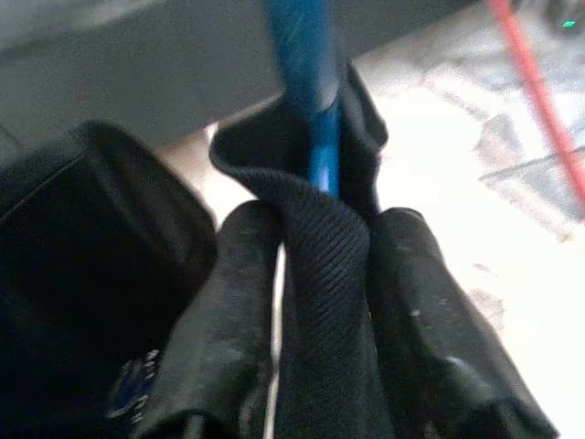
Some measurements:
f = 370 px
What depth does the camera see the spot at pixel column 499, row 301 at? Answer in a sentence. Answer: The depth of the spot at pixel column 499, row 301 is 74.1 cm.
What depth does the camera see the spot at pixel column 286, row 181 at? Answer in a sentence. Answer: The depth of the spot at pixel column 286, row 181 is 8.0 cm.
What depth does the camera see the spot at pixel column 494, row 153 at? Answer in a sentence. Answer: The depth of the spot at pixel column 494, row 153 is 92.7 cm.
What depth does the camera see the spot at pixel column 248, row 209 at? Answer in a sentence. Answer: The depth of the spot at pixel column 248, row 209 is 8.6 cm.
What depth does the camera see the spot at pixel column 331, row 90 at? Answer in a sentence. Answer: The depth of the spot at pixel column 331, row 90 is 8.7 cm.
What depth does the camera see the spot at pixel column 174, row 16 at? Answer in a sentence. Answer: The depth of the spot at pixel column 174, row 16 is 61.5 cm.
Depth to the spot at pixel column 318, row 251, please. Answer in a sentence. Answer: Judging by eye, the spot at pixel column 318, row 251 is 7.9 cm from the camera.
